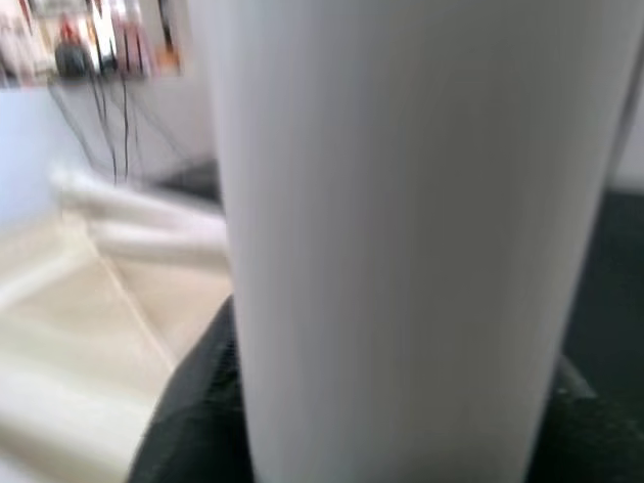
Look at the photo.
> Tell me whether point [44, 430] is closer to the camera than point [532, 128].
No
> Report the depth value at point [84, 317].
Approximately 28.8 cm
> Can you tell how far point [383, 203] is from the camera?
Approximately 4.5 cm
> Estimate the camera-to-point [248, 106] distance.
Approximately 4.9 cm
